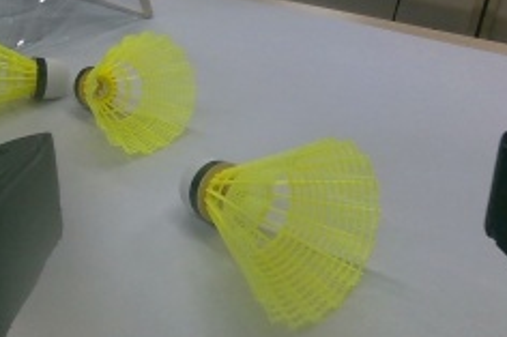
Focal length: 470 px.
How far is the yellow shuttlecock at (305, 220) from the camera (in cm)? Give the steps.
Physical size ≈ 6.0 cm
Edges: (261, 159), (353, 285)
Size in the image = √((353 - 261)² + (285 - 159)²) = 156 px
Depth = focal length · physical size / size in the image = 470 · 6.0 / 156 = 18.1 cm
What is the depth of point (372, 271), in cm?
18.4
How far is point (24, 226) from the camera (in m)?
0.072
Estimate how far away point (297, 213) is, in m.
0.196
